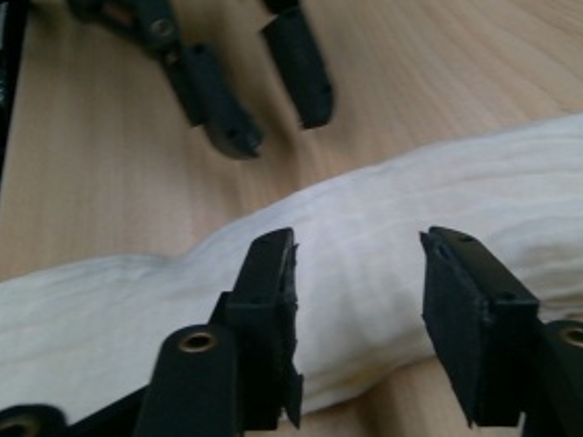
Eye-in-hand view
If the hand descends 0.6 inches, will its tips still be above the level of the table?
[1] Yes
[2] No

1

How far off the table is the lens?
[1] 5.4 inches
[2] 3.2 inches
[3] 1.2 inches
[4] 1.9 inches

1

